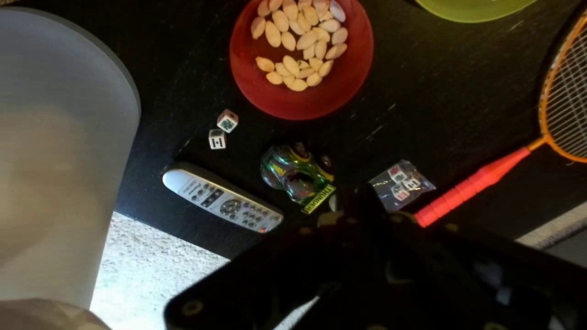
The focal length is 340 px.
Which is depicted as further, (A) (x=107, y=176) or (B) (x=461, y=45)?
(B) (x=461, y=45)

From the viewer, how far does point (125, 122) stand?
300mm

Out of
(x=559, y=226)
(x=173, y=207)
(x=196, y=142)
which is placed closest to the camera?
(x=196, y=142)

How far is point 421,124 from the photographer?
0.397 m

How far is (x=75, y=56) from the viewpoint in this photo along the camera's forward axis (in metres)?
0.270

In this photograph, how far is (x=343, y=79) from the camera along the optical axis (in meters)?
0.320

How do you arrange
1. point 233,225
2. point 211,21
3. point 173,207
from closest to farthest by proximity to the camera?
point 211,21
point 173,207
point 233,225

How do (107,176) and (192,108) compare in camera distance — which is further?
(192,108)

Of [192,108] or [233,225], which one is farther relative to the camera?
[233,225]

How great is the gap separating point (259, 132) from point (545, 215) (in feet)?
1.583

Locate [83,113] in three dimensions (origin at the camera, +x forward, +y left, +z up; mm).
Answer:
(243, 154, 39)

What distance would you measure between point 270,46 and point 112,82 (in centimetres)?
14.3

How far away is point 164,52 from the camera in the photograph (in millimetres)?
310

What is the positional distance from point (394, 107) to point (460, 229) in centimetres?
27.9

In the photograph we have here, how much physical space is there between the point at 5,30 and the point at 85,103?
0.077 metres

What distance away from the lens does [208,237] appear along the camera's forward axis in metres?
0.489

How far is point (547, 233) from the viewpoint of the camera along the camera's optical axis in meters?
1.204

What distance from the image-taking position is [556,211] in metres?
0.537

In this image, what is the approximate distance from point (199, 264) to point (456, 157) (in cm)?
91.5

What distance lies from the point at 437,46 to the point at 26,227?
35.7 centimetres

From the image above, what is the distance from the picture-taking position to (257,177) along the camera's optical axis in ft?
1.383

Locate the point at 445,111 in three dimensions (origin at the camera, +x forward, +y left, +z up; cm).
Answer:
(38.8, -17.2, 6.5)

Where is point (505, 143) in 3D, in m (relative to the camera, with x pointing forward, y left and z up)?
(0.429, -0.267, 0.030)
